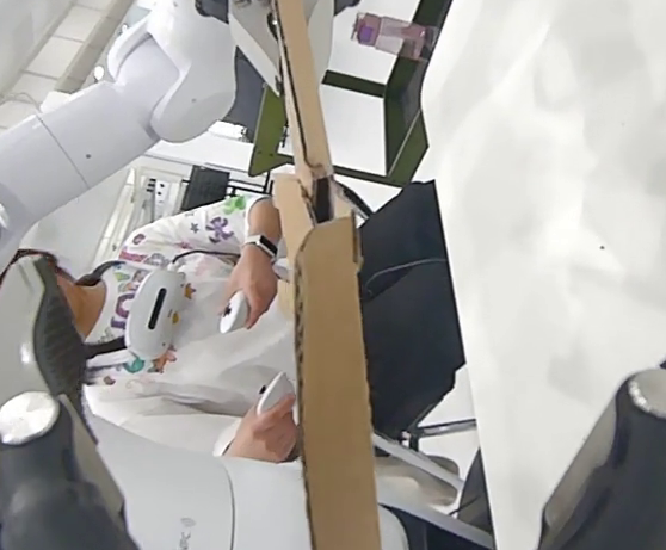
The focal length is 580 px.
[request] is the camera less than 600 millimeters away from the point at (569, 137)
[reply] yes
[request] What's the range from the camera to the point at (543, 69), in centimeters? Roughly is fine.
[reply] 39 centimeters or so.
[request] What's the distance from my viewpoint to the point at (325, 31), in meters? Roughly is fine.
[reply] Roughly 0.25 meters from the viewpoint.
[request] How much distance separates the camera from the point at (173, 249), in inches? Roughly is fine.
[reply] Depth: 43 inches.
